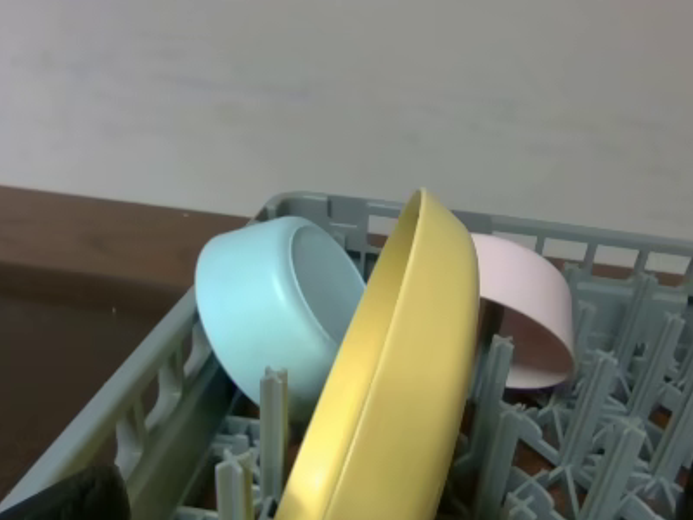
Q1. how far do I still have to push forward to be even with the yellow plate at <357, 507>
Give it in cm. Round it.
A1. 1 centimetre

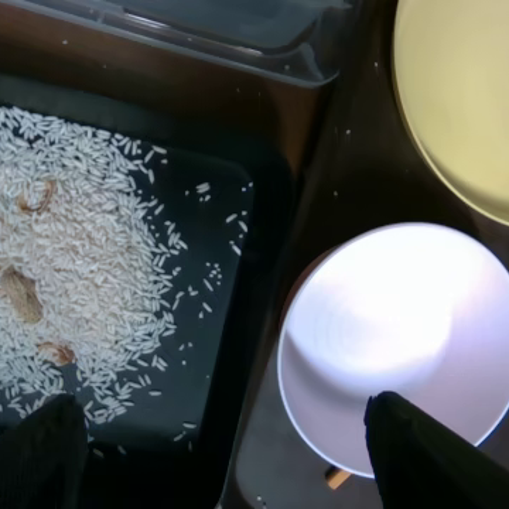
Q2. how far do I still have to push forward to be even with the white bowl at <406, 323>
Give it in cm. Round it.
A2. 14 centimetres

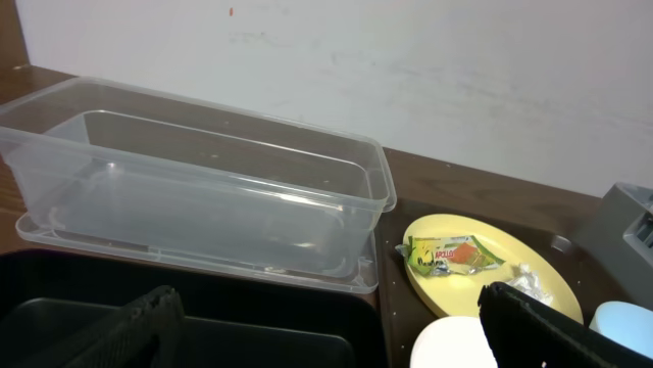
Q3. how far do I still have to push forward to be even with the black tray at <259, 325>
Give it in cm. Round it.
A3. 11 centimetres

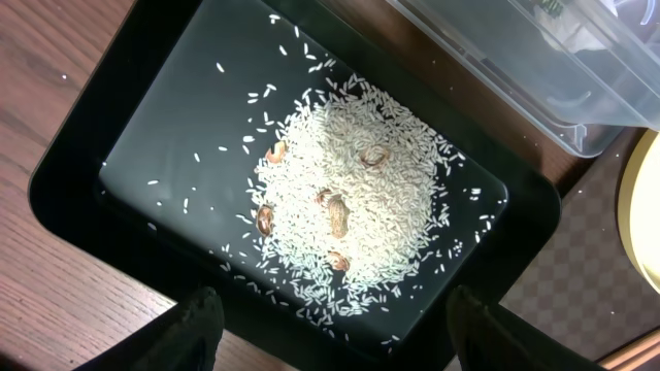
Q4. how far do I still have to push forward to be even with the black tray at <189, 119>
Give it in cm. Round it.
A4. 14 centimetres

